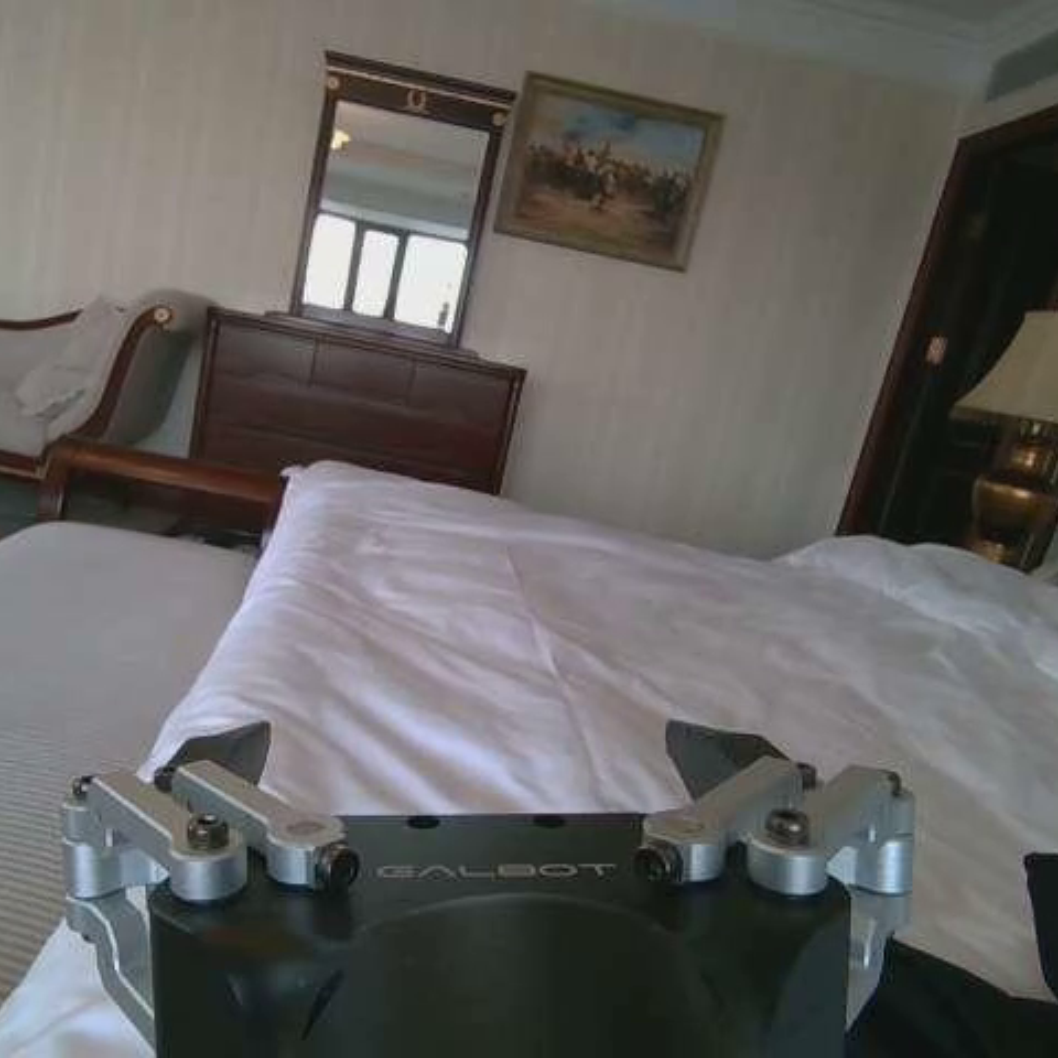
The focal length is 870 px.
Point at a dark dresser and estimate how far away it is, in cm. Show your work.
Pixel: (294, 391)
Edges: (201, 381), (510, 432)
Apparent size = √((510 − 201)² + (432 − 381)²) = 313 px
True size ≈ 112.0 cm
Distance = focal length × true size ÷ apparent size = 870 × 112.0 ÷ 313 = 311.3 cm
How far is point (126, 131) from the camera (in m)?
3.331
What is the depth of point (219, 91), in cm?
331.1
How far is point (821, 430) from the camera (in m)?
3.679
